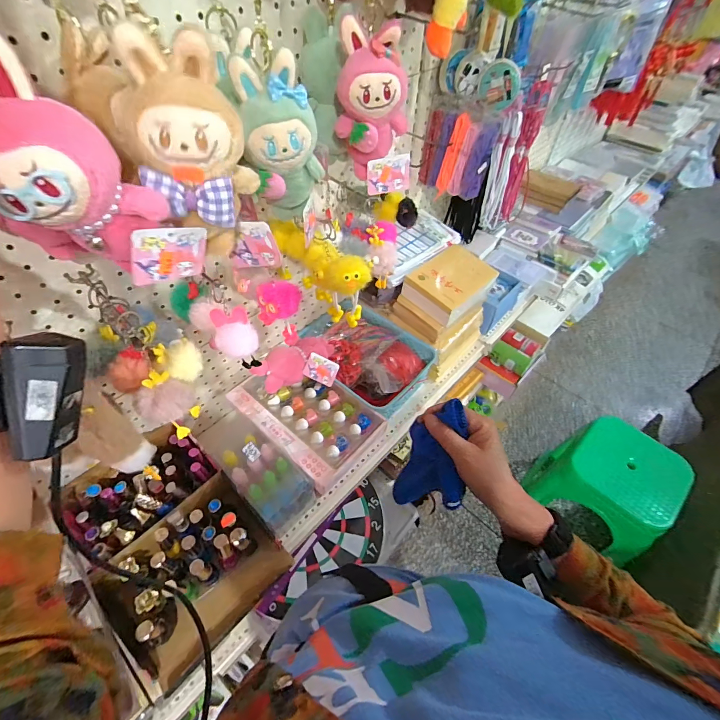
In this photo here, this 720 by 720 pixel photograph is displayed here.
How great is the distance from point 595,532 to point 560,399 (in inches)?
22.66

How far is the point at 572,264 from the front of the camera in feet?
3.150

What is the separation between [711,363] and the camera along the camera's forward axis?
1937 mm

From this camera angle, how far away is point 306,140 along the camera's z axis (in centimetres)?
37.0

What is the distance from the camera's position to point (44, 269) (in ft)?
1.291

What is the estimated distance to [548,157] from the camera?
4.394ft

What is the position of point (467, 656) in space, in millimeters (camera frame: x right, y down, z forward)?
(77, 212, 257)

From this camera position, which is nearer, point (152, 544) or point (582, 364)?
point (152, 544)

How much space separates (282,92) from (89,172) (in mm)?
211

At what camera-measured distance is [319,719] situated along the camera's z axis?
224 millimetres

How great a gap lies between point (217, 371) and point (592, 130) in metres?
1.722

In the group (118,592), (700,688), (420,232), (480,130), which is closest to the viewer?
(700,688)

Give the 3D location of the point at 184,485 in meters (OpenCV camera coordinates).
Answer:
(-0.310, 0.221, 0.634)

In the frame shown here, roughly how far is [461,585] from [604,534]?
136.8 cm

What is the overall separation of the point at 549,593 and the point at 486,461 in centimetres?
13.6

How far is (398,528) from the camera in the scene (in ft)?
2.696

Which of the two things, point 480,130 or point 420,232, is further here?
point 420,232

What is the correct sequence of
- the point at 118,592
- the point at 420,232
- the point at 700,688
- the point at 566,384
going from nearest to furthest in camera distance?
1. the point at 700,688
2. the point at 118,592
3. the point at 420,232
4. the point at 566,384

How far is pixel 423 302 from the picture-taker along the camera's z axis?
0.732m

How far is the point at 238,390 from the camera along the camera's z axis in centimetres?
69.6

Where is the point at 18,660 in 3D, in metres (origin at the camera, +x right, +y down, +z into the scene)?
(-0.172, 0.152, 0.181)

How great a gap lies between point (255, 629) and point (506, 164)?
43.94 inches
